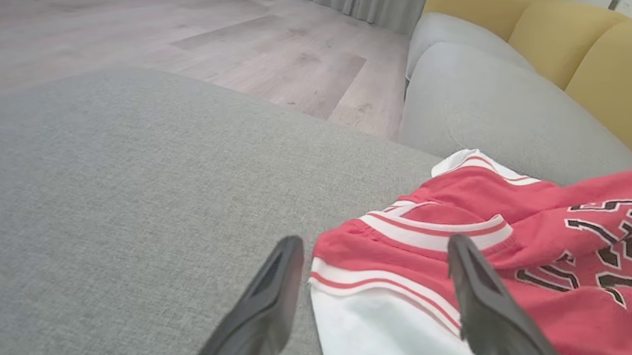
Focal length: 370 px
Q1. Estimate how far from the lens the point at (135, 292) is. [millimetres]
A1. 189

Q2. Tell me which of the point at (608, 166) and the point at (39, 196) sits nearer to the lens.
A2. point at (39, 196)

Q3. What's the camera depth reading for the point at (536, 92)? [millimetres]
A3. 954

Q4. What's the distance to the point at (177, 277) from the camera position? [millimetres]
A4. 200

